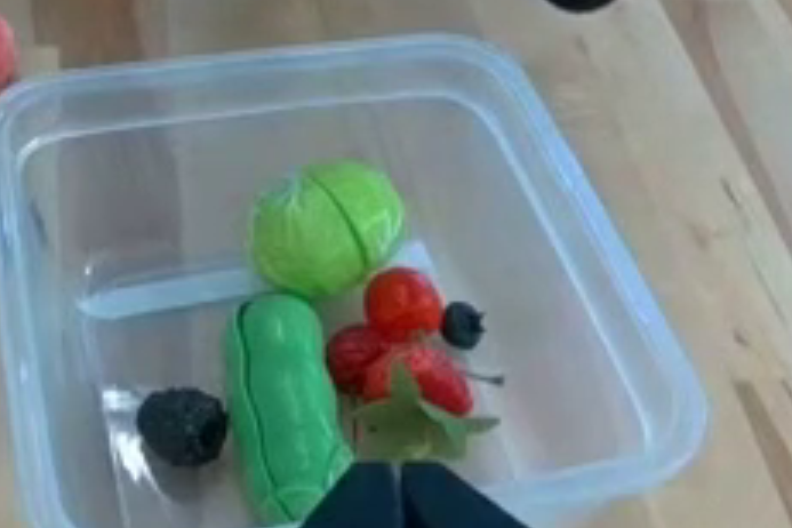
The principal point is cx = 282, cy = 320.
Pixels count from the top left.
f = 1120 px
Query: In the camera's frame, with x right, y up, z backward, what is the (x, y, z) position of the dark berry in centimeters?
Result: (-3.6, -3.1, -32.3)
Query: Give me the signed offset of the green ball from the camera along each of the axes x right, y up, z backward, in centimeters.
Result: (0.8, 2.8, -35.5)
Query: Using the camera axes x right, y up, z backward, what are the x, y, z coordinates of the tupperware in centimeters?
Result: (8.8, 2.2, -32.0)
